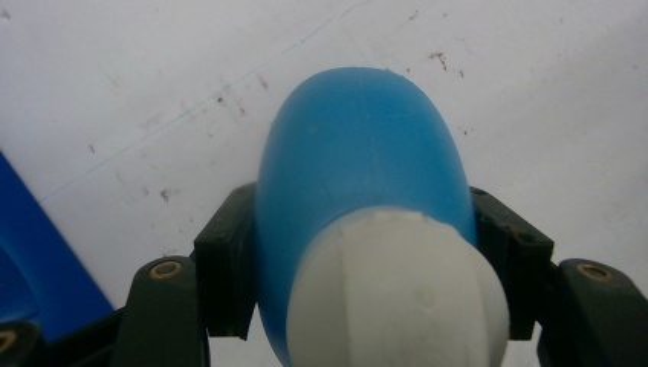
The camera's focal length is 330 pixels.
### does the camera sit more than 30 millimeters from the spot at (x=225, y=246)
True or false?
true

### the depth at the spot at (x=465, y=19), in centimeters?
Its depth is about 23.0 centimeters.

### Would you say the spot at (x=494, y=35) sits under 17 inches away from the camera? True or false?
true

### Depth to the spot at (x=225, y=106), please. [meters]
About 0.227 meters from the camera.

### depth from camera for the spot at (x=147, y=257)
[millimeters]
232 millimeters or so.

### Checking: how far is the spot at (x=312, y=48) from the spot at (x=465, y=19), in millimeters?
Close to 109 millimeters.

